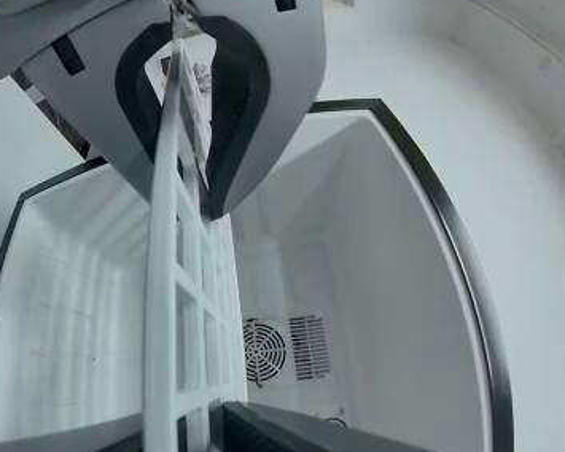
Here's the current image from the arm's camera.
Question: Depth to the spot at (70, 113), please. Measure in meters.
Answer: around 0.056 m

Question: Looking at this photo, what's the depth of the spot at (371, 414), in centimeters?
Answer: around 23.5 cm

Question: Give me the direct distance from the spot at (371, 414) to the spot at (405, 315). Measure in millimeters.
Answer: around 138 mm

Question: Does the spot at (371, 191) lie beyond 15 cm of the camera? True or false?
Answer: true

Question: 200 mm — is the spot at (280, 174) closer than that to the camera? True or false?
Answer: false

